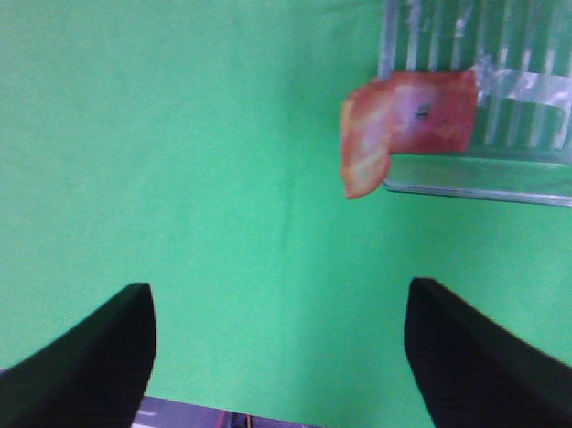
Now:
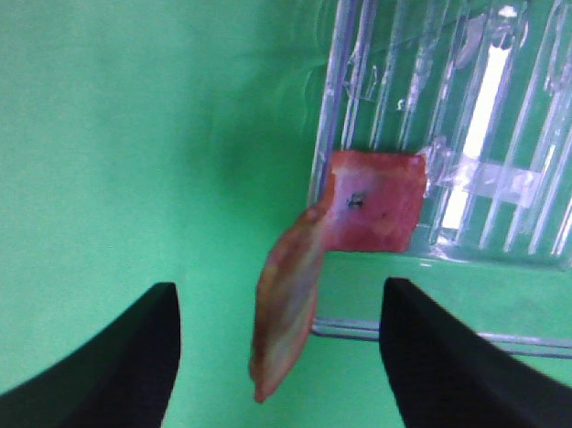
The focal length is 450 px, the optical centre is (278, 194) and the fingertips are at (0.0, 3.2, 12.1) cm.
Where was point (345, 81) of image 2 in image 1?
[406, 20]
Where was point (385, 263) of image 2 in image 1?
[449, 161]
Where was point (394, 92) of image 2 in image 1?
[446, 24]
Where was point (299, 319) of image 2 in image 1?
[373, 155]
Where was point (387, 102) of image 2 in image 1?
[440, 33]
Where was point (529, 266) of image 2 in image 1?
out of view
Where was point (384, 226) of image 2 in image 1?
[446, 130]
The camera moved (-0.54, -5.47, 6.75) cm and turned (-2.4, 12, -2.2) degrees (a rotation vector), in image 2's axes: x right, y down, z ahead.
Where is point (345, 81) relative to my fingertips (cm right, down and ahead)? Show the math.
In image 1: (406, 20)
Lens distortion: small
Corrected for the turn = (406, 20) rotated by (2.4, -12, 2.2) degrees = (316, 8)
Shift in y = 8 - 81 = -73 px
Pixels from centre = 8 - 194 = -186 px
Depth = (focal length * move down - pixels from centre * move ahead) / shift = (450 * (-5.47) - (-186) * 6.75) / (-73) = (-2461.5 - (-1255.5)) / (-73) = -1206 / (-73) = 16.5 cm
Right of the camera = (x - centre x) * depth / focal length = (345 - 278) * 16.5 / 450 = 2.5 cm
Down from the camera = (y - centre y) * depth / focal length = (81 - 194) * 16.5 / 450 = -4.1 cm
From the fingertips = (right, down, depth) - fingertips = (2.5, -4.1, 16.5) - (0.0, 3.2, 12.1) = (2.5, -7.3, 4.4) cm
Would closing now pinch that exact spot? no
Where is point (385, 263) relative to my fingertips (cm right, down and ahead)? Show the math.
In image 1: (449, 161)
Lens distortion: small
Corrected for the turn = (449, 161) rotated by (2.4, -12, 2.2) degrees = (350, 149)
Shift in y = 149 - 263 = -114 px
Pixels from centre = 149 - 194 = -45 px
Depth = (focal length * move down - pixels from centre * move ahead) / shift = (450 * (-5.47) - (-45) * 6.75) / (-114) = (-2461.5 - (-303.75)) / (-114) = -2157.75 / (-114) = 18.9 cm
Right of the camera = (x - centre x) * depth / focal length = (385 - 278) * 18.9 / 450 = 4.5 cm
Down from the camera = (y - centre y) * depth / focal length = (263 - 194) * 18.9 / 450 = 2.9 cm
From the fingertips = (right, down, depth) - fingertips = (4.5, 2.9, 18.9) - (0.0, 3.2, 12.1) = (4.5, -0.3, 6.8) cm
Would closing now pinch that exact spot? no
